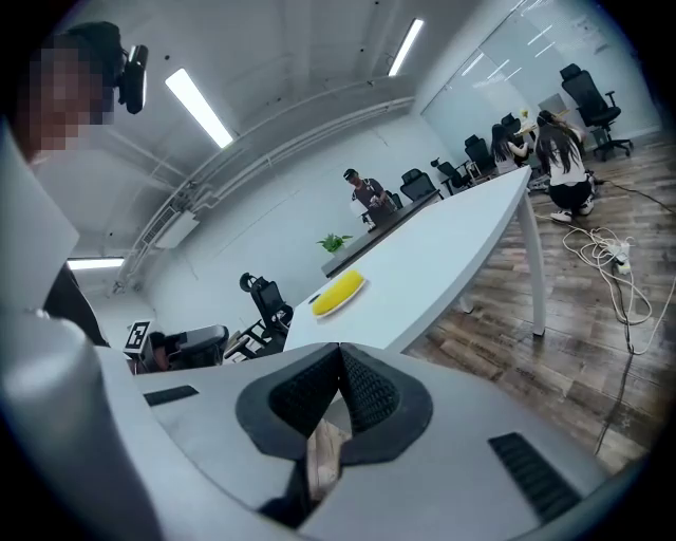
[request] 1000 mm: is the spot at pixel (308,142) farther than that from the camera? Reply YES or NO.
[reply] YES
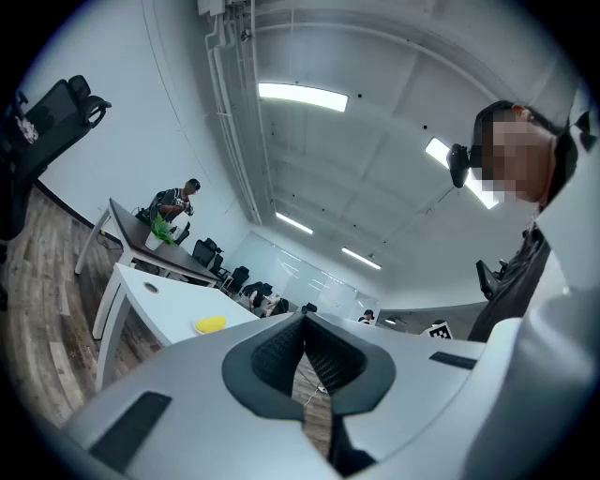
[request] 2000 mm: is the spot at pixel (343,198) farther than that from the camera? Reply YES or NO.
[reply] YES
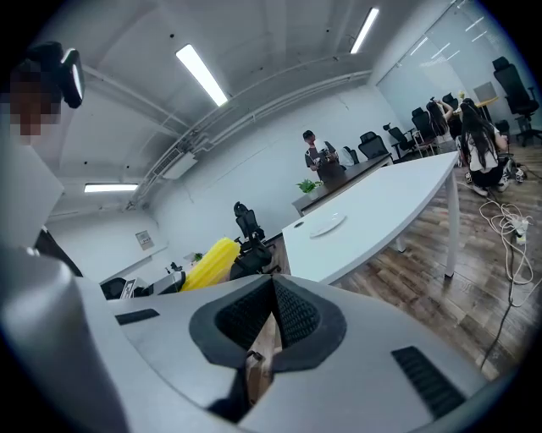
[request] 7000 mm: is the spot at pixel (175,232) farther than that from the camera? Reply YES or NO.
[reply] NO
